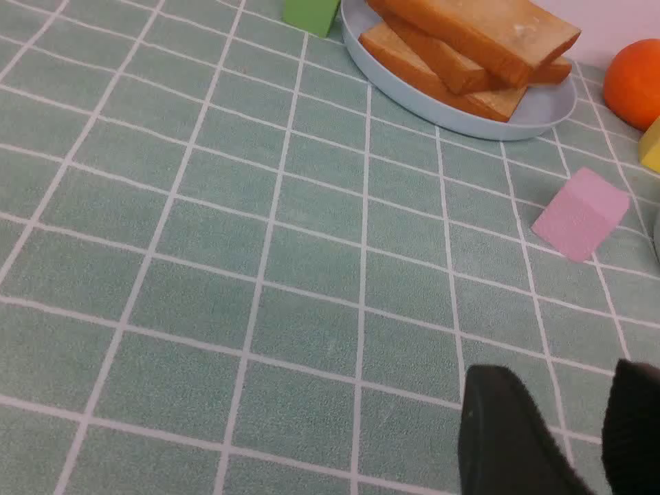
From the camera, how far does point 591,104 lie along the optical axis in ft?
1.684

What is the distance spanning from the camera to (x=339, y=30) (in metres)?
0.460

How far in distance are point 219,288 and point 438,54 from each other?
9.44 inches

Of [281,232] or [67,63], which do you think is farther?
[67,63]

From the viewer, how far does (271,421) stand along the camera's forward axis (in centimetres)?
23.1

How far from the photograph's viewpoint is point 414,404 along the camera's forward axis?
25.7 centimetres

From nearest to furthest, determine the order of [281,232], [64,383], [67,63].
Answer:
[64,383] < [281,232] < [67,63]

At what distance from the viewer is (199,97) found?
13.88 inches

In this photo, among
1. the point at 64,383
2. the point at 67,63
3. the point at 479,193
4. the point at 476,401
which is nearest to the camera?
the point at 476,401

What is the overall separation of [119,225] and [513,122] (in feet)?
0.958

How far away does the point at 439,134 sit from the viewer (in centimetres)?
40.8

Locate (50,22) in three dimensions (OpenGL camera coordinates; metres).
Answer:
(-0.159, 0.128, -0.355)

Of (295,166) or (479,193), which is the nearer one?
(295,166)

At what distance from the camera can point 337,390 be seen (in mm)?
250

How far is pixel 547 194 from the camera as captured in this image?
1.315 ft

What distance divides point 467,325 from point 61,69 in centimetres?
24.8

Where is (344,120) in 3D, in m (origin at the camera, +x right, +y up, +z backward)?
(0.009, 0.078, -0.384)

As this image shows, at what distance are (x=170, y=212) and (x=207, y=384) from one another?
0.296ft

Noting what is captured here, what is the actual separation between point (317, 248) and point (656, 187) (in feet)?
0.946

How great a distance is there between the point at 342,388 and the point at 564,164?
267 millimetres

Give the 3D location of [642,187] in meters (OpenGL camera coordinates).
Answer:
(0.221, 0.043, -0.446)

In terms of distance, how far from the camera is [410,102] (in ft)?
1.323
